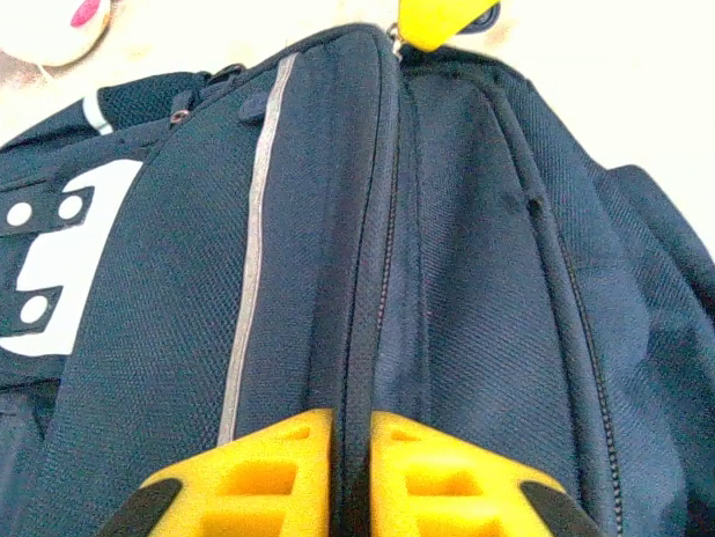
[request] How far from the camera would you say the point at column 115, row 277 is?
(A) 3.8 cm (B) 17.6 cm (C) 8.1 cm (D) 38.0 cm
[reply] (B) 17.6 cm
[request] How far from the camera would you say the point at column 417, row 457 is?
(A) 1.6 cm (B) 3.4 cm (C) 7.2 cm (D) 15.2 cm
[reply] (C) 7.2 cm
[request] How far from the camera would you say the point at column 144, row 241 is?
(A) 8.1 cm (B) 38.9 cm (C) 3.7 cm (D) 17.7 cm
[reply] (D) 17.7 cm
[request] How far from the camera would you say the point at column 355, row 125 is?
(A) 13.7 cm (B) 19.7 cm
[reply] (A) 13.7 cm
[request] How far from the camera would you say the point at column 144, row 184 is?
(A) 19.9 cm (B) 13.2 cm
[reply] (A) 19.9 cm
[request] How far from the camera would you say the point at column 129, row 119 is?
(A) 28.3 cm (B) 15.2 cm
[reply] (A) 28.3 cm
